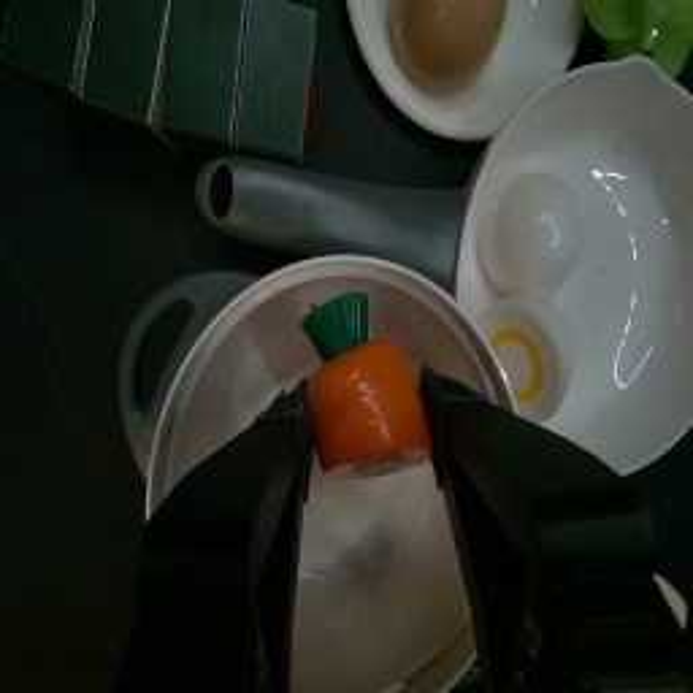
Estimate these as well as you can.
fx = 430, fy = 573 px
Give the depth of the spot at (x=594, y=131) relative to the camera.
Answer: Its depth is about 17.8 cm.
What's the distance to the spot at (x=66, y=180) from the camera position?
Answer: 17.8 cm or so.
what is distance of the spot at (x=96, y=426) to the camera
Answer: About 18.5 cm.
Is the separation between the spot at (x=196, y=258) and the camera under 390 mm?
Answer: yes
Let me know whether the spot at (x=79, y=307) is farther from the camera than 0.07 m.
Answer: yes
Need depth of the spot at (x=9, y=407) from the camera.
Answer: Approximately 18.1 cm.
